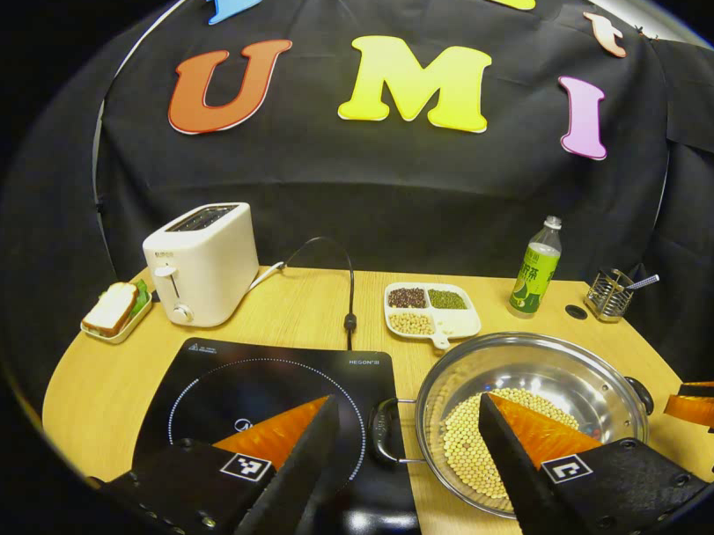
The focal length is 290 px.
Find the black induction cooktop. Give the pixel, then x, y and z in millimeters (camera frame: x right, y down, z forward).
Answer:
(271,384), at (-94, 132, 258)

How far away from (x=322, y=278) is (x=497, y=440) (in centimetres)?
48.8

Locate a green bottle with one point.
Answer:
[536, 267]

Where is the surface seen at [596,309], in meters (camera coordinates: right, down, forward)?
(0.469, 0.091, 0.404)

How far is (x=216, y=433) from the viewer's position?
19.2 cm

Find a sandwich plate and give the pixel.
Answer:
[113,310]

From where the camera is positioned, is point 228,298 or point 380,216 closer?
point 228,298

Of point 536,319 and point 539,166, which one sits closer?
point 536,319

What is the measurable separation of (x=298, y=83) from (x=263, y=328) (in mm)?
580

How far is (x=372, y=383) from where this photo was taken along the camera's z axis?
0.266 m

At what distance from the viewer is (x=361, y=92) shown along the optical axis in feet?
1.714

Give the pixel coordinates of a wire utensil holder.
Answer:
[609, 295]

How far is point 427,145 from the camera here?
1.870ft

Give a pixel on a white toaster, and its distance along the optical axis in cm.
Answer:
[204, 265], 35.0 cm

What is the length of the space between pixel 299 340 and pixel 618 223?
2.950ft

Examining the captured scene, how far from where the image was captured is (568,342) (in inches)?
9.86

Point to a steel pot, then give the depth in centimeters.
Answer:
(561, 374), 24.2 centimeters

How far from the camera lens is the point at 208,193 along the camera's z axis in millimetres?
590

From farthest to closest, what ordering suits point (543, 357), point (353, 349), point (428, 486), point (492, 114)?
point (492, 114) → point (353, 349) → point (543, 357) → point (428, 486)

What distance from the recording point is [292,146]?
1.870ft

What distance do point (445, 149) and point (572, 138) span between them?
1.170 feet

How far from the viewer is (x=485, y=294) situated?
0.497m

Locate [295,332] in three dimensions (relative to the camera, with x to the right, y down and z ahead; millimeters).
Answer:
(-95, 106, 403)
